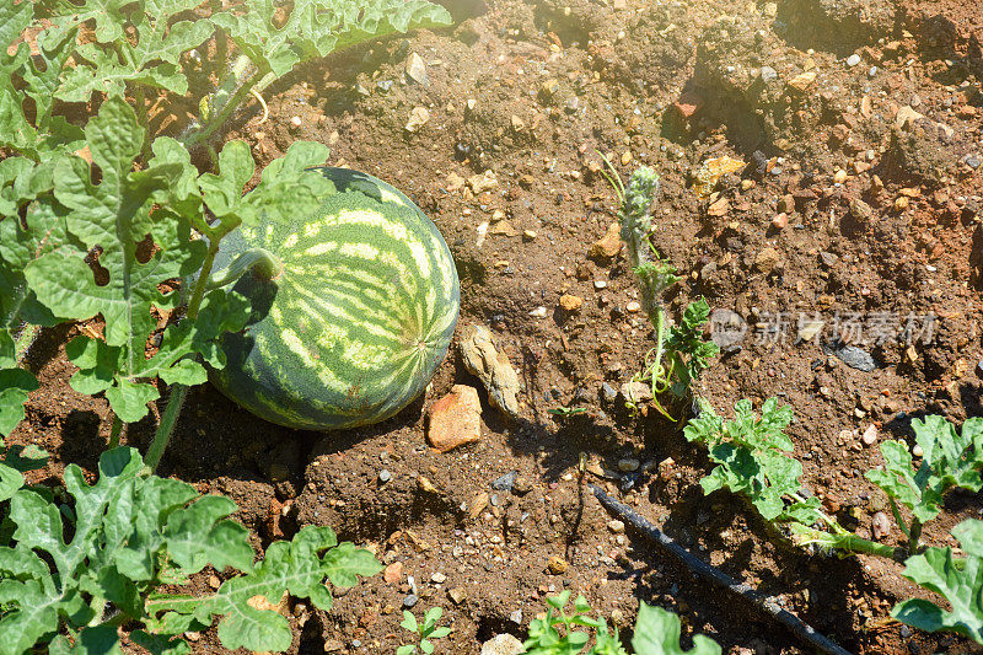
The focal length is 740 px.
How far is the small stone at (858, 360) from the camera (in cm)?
296.1
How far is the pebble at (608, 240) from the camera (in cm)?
333.2
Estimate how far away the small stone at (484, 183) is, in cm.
343.9
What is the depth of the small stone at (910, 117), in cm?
311.9
